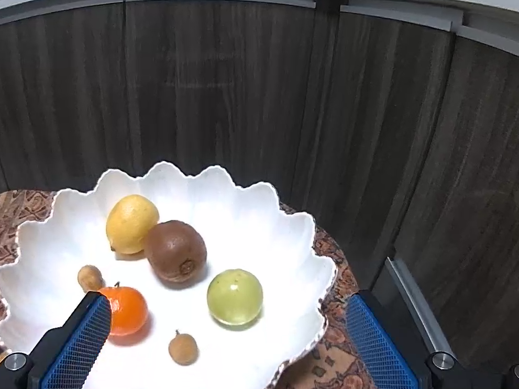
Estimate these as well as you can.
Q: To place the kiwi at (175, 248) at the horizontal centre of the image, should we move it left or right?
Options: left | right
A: right
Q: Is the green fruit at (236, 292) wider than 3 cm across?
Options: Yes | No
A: Yes
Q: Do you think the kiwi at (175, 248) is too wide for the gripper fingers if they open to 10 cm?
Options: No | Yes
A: No
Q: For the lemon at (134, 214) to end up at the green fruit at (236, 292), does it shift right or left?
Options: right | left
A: right
